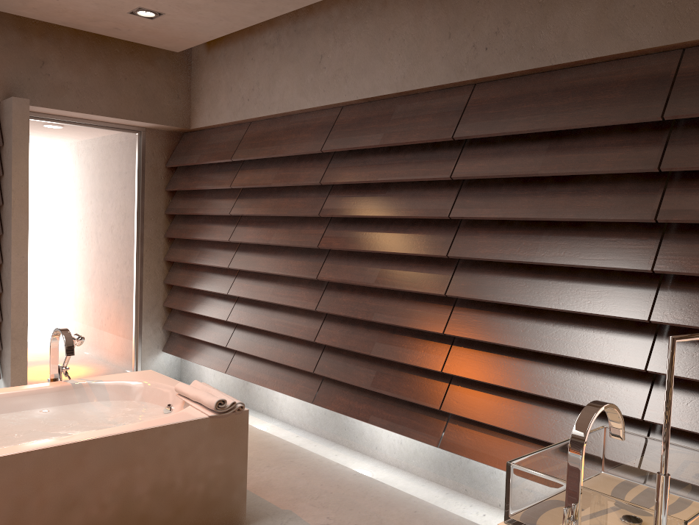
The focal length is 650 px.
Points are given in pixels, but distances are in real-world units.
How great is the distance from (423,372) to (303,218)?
1.32 meters

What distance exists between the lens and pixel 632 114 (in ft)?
8.22

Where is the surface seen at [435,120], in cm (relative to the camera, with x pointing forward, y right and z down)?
(329, 43, -71)

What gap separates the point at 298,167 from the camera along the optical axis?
13.5 feet

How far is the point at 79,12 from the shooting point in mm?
3956

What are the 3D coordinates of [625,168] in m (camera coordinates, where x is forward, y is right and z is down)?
(2.51, 1.07, -0.36)

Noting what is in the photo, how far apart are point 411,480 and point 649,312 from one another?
1621mm

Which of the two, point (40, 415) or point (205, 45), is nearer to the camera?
point (40, 415)

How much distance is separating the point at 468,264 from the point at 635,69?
1116mm

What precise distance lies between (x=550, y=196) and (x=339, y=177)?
4.41ft

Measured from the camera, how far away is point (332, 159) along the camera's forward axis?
3.90 m

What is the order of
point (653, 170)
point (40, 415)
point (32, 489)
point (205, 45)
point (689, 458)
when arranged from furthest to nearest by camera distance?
point (205, 45) > point (40, 415) > point (653, 170) > point (32, 489) > point (689, 458)

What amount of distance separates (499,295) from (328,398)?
1383 millimetres

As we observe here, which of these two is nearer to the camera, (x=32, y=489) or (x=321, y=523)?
(x=32, y=489)

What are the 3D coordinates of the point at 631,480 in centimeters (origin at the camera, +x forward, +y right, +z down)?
(150, 65, 50)

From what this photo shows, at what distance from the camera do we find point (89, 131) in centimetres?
491

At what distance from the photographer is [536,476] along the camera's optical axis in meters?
1.23

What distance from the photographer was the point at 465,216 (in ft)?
10.1

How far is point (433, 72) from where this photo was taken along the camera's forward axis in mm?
3322

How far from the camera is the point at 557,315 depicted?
282 centimetres

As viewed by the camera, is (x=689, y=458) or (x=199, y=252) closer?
(x=689, y=458)

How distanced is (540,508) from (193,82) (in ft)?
15.1

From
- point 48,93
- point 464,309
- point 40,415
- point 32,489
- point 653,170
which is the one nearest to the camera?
point 32,489
